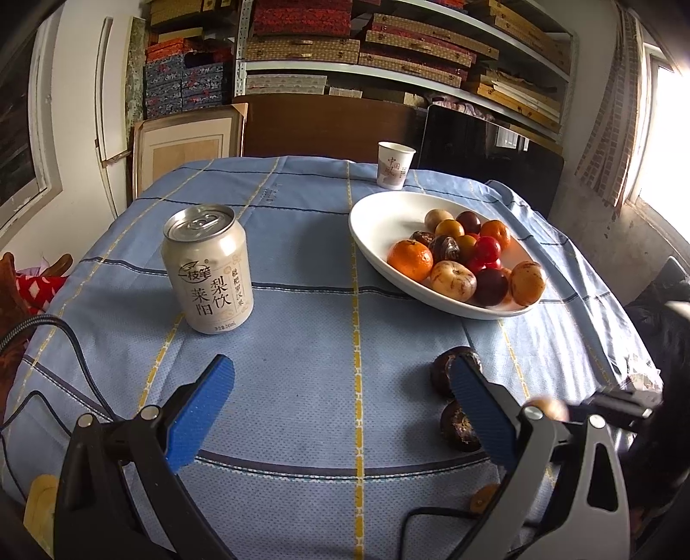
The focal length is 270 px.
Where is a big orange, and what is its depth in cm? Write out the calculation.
Pixel: (413, 259)
Opposite edges: (393, 246), (430, 270)
Size in pixels = √((430 - 393)² + (270 - 246)²) = 44 px
True size ≈ 4.2 cm
Depth = focal length × true size / size in pixels = 270 × 4.2 / 44 = 25.8 cm
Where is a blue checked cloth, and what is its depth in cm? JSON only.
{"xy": [274, 477], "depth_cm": 12.6}
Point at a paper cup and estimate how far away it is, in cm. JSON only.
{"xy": [393, 156], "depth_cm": 44.3}
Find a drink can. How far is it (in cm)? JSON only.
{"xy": [205, 244], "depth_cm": 15.0}
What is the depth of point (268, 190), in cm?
42.4
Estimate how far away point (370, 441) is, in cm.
15.2
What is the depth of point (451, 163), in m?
1.140
